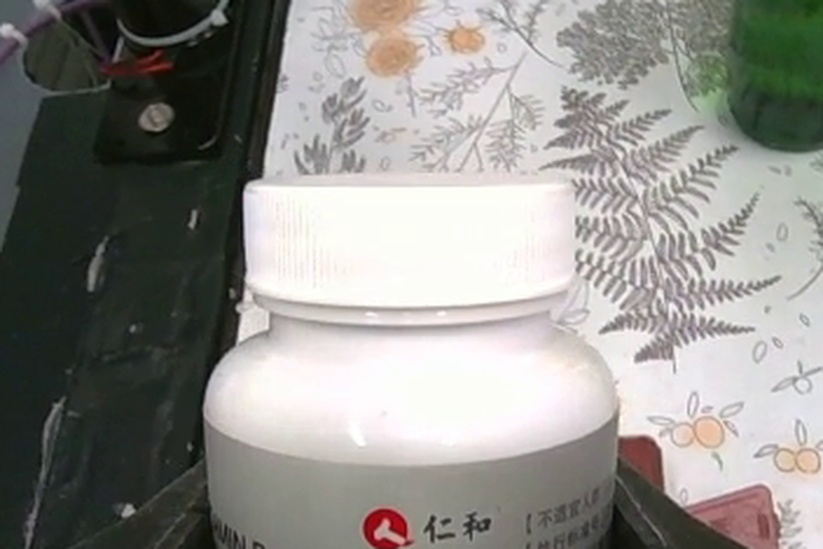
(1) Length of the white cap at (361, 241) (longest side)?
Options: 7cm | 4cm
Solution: 4cm
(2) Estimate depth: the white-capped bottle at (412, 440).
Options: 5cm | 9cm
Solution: 9cm
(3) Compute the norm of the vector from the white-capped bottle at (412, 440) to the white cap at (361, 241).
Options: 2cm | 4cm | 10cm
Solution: 2cm
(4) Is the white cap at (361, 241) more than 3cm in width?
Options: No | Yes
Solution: No
